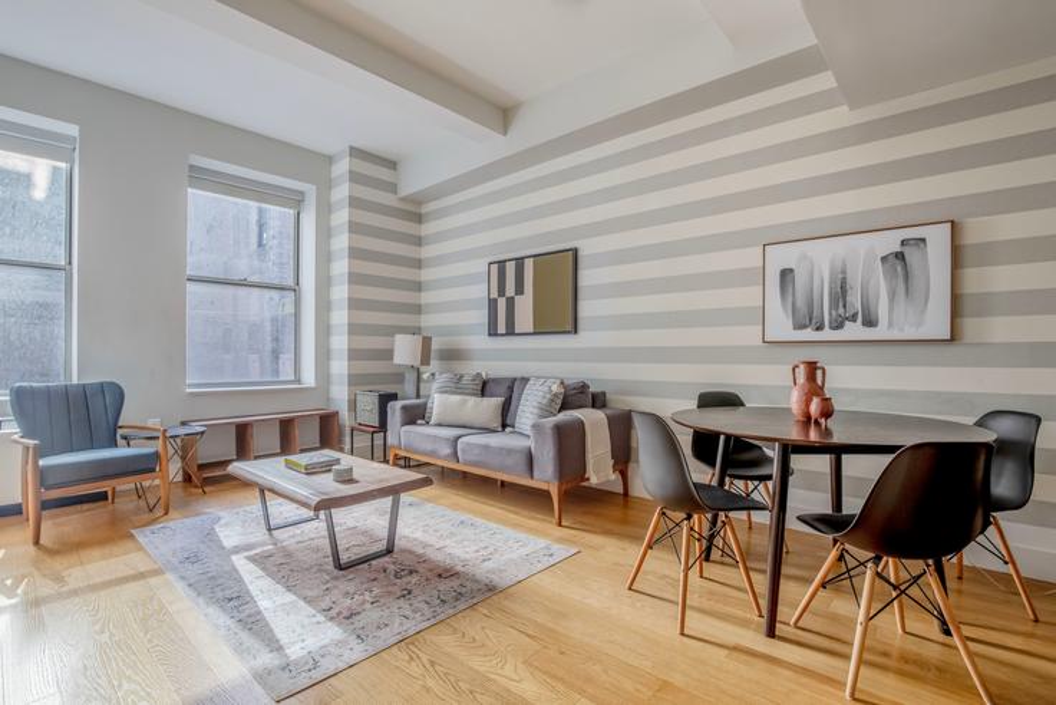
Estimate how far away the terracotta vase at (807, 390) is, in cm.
226.6
